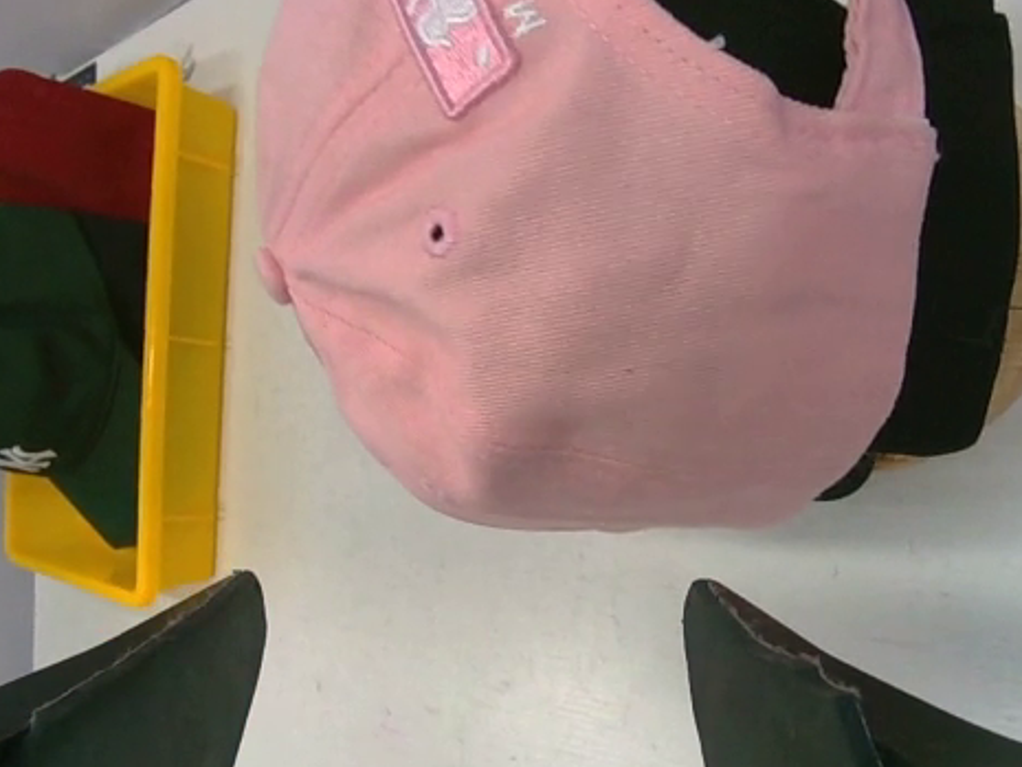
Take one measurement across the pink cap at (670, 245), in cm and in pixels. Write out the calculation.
Actual size ≈ 14.1 cm
Edges: (264, 245), (917, 245)
Apparent size = 917 - 264 = 653 px
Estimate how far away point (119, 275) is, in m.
0.593
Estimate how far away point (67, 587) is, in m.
0.805
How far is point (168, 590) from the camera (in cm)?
65.2
